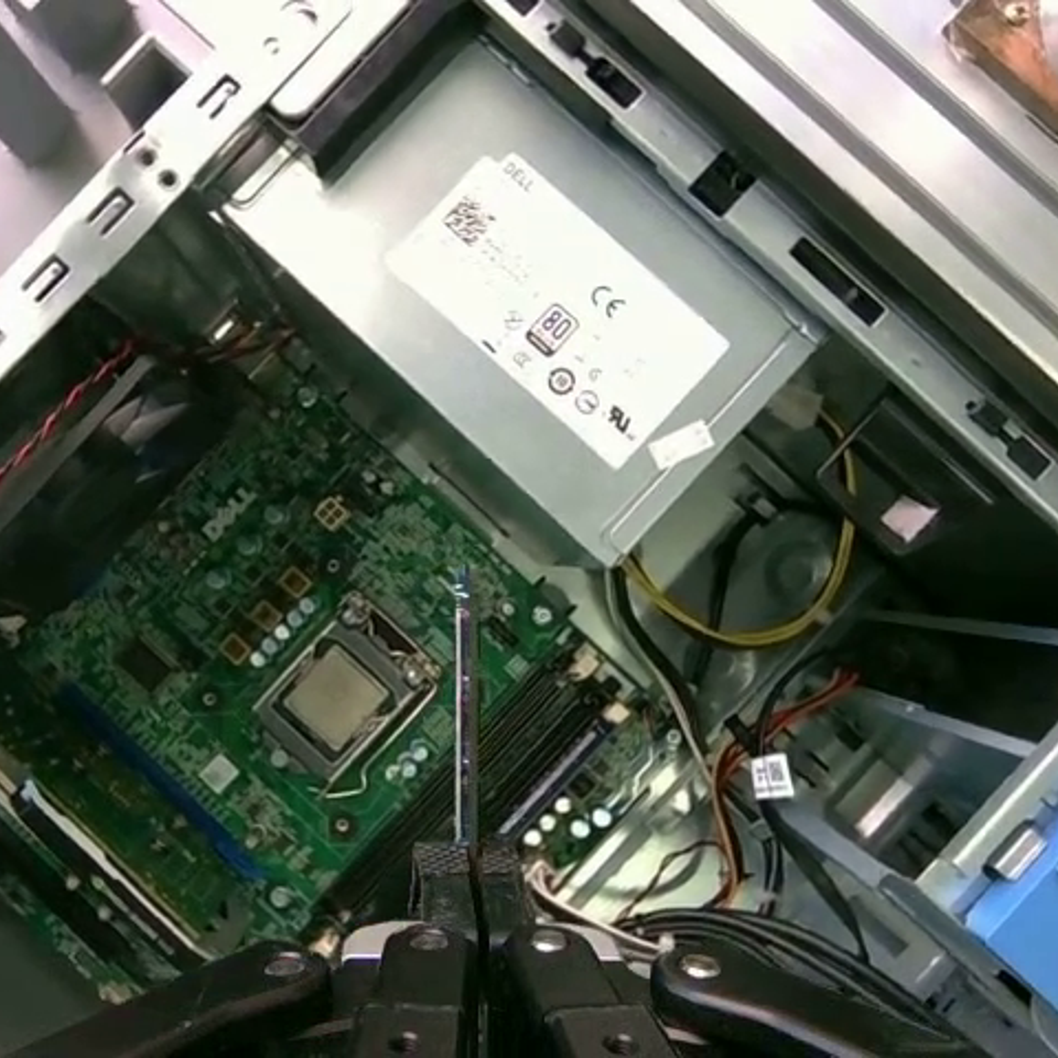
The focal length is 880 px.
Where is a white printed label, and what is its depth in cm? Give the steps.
Position in the image: (512, 263)
Opposite edges: (441, 201), (675, 408)
Span in the image = sqrt((675 - 441)^2 + (408 - 201)^2) = 312 px
Real span: about 7.8 cm
Distance = focal length * real span / span in the image = 880 * 7.8 / 312 = 22.0 cm
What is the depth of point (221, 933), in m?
0.302
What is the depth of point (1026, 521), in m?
0.216
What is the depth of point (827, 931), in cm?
29.3
